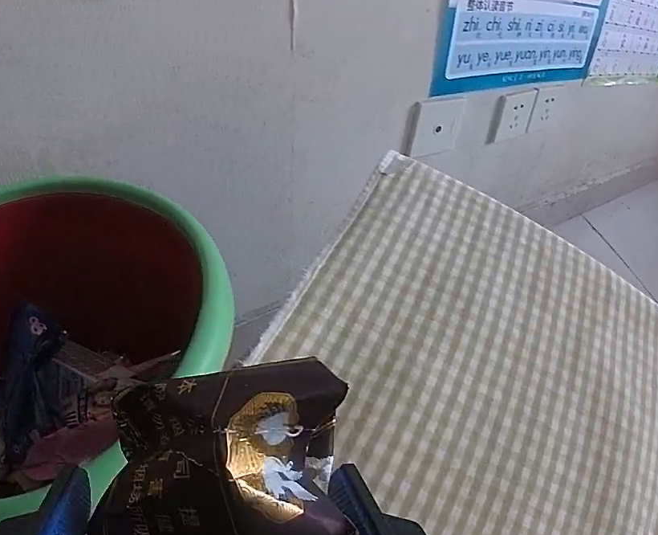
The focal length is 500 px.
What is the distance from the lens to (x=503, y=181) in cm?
84.0

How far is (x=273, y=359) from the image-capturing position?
10.25 inches

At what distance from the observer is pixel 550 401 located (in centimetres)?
26.8

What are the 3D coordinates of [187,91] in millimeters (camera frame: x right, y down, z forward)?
(-119, -164, 417)

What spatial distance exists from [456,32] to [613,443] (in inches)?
18.79

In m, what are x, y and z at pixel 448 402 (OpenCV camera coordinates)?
(0.068, 0.070, 0.258)

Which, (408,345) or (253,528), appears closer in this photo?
(253,528)

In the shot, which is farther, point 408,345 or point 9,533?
point 408,345

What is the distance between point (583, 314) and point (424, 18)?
36.2 centimetres

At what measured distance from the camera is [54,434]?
311 millimetres

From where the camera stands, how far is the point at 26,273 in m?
0.344

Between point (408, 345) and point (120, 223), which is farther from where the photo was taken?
point (120, 223)

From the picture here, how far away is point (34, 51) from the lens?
308mm

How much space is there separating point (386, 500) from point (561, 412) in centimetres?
12.4

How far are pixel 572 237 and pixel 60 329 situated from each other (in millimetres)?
1093

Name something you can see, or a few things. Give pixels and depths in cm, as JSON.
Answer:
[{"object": "red bin", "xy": [79, 263], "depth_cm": 35.5}]

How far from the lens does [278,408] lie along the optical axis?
10.0 centimetres

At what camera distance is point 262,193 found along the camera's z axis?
0.562 m
